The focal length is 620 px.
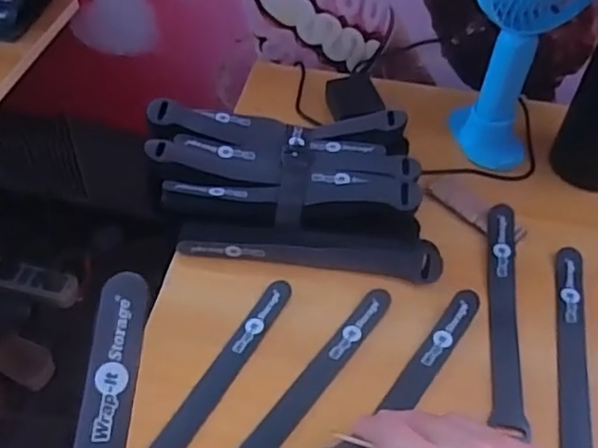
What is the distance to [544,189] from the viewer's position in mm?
555

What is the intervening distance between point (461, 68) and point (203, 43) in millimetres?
302

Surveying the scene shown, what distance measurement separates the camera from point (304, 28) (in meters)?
0.70

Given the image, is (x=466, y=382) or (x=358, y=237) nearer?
(x=466, y=382)

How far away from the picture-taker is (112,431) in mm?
243

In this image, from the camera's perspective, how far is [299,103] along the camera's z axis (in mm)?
645

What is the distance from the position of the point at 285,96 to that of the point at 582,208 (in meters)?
0.31

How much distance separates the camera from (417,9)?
65.4 cm

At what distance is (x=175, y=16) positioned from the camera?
0.73m

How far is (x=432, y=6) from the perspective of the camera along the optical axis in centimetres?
64.4

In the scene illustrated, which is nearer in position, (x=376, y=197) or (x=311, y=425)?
(x=311, y=425)

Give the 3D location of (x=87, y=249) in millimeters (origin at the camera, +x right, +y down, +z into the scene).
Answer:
(-371, 44, 1078)

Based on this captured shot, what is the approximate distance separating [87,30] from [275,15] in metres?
0.24

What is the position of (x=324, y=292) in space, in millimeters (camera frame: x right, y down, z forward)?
(19, 52, 472)

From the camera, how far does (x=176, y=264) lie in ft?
1.59

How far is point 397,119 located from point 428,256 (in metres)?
0.13

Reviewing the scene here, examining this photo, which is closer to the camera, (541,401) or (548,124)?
(541,401)

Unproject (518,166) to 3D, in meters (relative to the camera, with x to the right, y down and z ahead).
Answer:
(0.205, -0.054, 0.588)

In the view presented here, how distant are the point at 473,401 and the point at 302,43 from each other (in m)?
0.46

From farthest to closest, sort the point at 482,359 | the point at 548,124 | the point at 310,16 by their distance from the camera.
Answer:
the point at 310,16 → the point at 548,124 → the point at 482,359

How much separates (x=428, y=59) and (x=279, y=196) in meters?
0.30

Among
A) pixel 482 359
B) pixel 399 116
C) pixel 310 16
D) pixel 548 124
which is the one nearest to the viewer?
pixel 482 359

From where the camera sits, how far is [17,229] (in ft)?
3.69
